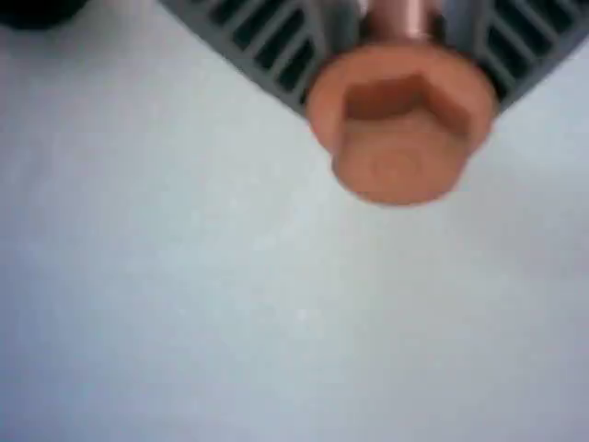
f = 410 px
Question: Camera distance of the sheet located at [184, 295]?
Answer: ~17cm

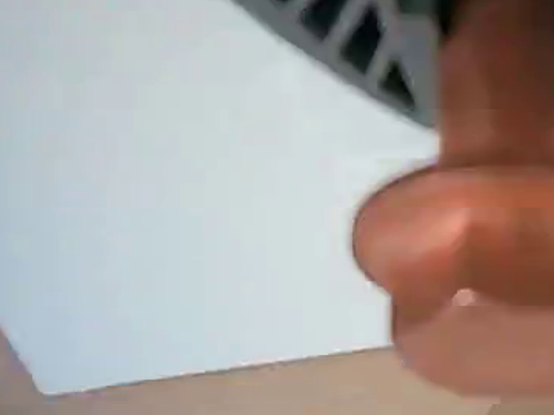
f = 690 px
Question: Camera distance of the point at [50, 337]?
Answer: ~29cm

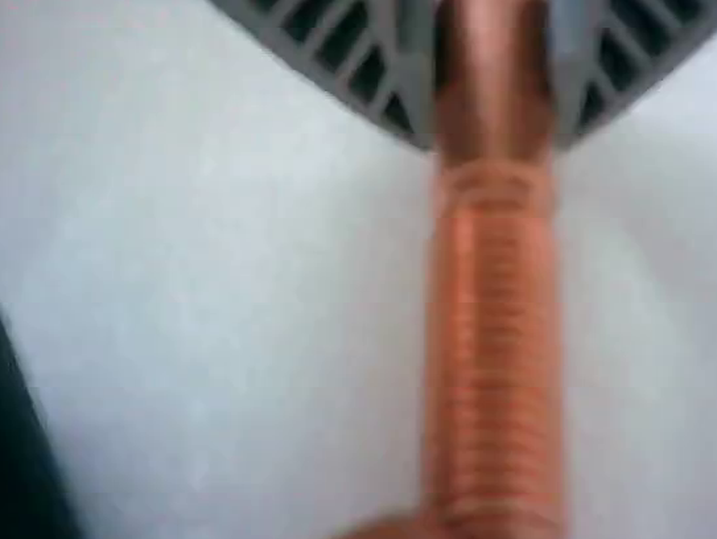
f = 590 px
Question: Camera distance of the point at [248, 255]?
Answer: ~14cm

